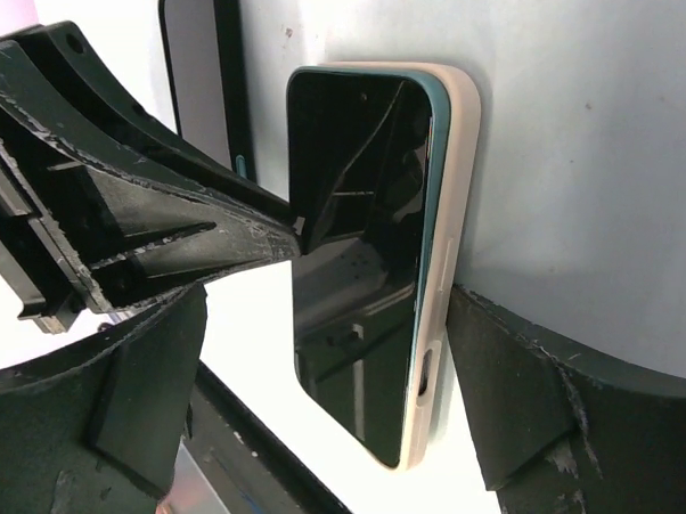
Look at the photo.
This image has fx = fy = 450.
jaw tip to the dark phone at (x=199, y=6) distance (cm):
16.1
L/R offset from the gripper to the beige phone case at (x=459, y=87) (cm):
right 3.6
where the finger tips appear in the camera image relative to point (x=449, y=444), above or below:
above
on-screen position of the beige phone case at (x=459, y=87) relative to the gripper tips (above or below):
above
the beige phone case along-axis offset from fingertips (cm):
2.8
